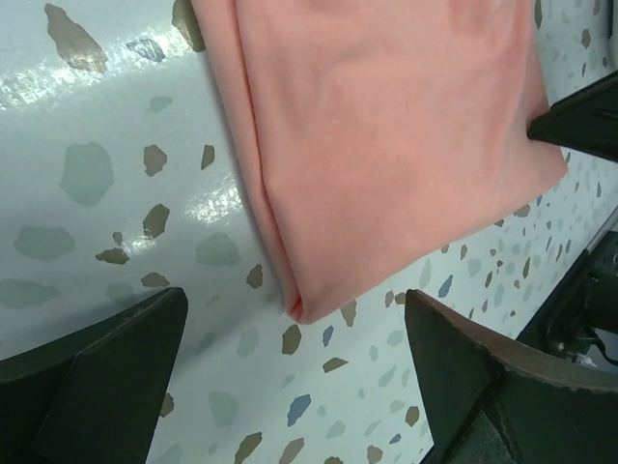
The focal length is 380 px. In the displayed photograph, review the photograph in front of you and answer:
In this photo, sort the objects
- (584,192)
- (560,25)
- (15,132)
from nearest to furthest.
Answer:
(15,132) < (560,25) < (584,192)

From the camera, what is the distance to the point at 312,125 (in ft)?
0.526

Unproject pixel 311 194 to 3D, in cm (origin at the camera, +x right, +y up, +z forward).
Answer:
(-0.2, 1.8, 16.6)

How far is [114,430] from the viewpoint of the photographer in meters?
0.095

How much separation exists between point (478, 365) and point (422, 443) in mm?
247

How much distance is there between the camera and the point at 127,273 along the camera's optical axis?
139 mm

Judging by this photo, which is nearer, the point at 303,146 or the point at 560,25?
the point at 303,146

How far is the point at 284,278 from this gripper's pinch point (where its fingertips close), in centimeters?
2.8

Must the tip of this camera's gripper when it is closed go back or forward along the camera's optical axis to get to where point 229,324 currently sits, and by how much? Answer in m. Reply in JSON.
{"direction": "forward", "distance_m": 0.020}

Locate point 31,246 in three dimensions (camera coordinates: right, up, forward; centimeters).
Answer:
(-9.1, -0.4, 11.9)

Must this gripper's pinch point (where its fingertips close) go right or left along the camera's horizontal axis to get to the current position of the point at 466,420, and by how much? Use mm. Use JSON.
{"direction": "right", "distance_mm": 45}

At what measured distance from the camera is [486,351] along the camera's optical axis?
85mm

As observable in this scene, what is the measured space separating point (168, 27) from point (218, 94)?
0.028 meters

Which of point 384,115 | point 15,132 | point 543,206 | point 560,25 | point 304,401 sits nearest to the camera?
point 15,132

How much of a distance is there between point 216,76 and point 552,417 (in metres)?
0.145

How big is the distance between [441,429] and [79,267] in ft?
0.419

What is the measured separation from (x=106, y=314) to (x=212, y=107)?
0.087 m

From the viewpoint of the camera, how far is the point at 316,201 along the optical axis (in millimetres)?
168

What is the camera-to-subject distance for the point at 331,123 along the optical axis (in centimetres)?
16.5

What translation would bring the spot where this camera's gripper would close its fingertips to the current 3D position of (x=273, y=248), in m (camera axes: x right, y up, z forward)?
(-0.010, 0.018, 0.021)

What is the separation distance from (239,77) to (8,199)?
87 millimetres

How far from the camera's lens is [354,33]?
0.534 ft

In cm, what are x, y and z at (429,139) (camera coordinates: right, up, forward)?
(6.2, 5.1, 20.3)

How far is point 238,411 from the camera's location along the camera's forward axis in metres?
0.179

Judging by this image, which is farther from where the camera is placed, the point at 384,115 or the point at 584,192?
the point at 584,192

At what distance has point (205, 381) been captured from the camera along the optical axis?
16.5cm

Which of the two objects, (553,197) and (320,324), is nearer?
(320,324)
